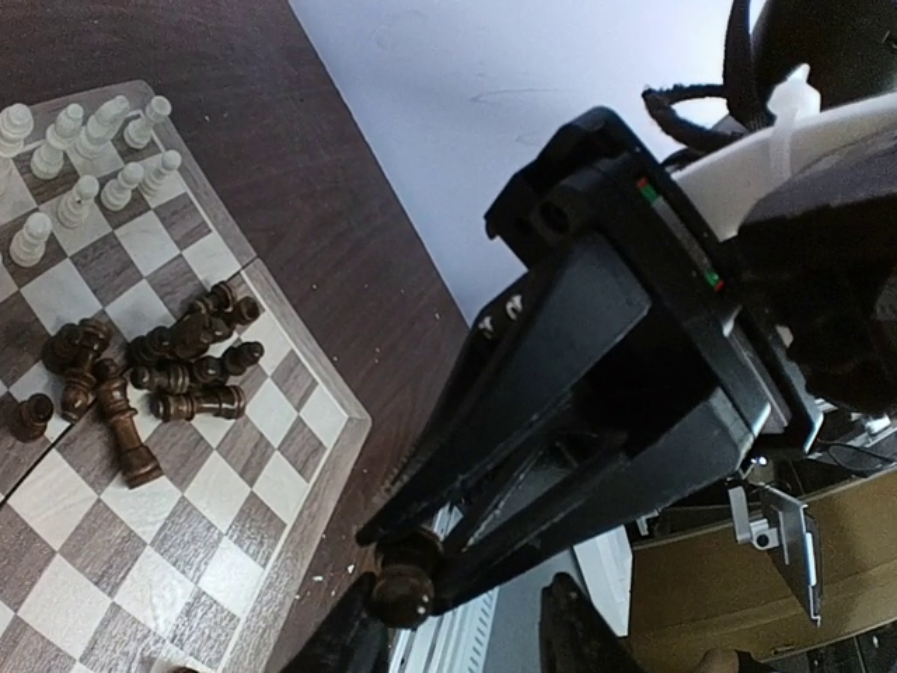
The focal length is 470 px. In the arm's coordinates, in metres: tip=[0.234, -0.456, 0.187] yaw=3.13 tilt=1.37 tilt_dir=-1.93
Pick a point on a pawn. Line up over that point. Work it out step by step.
Pawn: at (404, 596)
Where the gripper would land: (466, 595)
Error right in the picture ≈ -0.021 m
Error up in the picture ≈ -0.004 m
Picture right, in the arm's axes = (cos(yaw), sin(yaw)) = (cos(3.13), sin(3.13)) = (-1.000, 0.012)
Picture up, in the arm's axes = (-sin(yaw), cos(yaw)) = (-0.012, -1.000)
Move = error right × picture right + error up × picture up = -0.021 × (-1.000, 0.012) + (-0.004) × (-0.012, -1.000) = (0.021, 0.004) m
Goal = tip + move = (0.234, -0.456) + (0.021, 0.004) = (0.255, -0.452) m
Distance to move = √(0.021² + 0.004²) = 0.021 m
Lined up before the move (within 0.02 m)? 0.021 ≥ 0.02, so no
